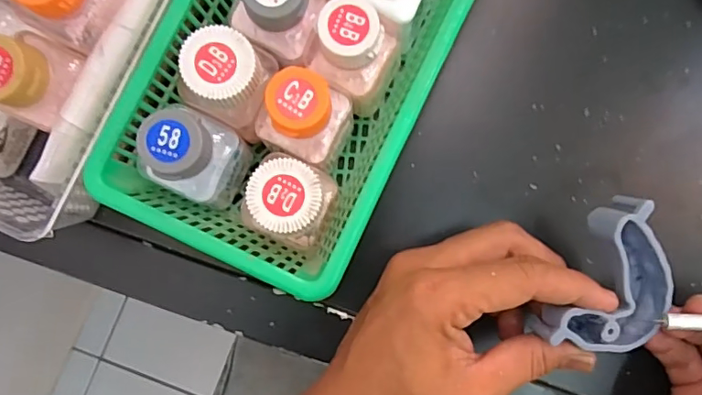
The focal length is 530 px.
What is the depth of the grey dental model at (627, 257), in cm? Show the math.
Edge pixels: (617, 195), (616, 353)
Physical size ≈ 7.8 cm
Size in pixels = sqrt((617 - 616)^2 + (353 - 195)^2) = 158 px
Distance from the camera = focal length * physical size / size in pixels = 530 * 7.8 / 158 = 26.2 cm
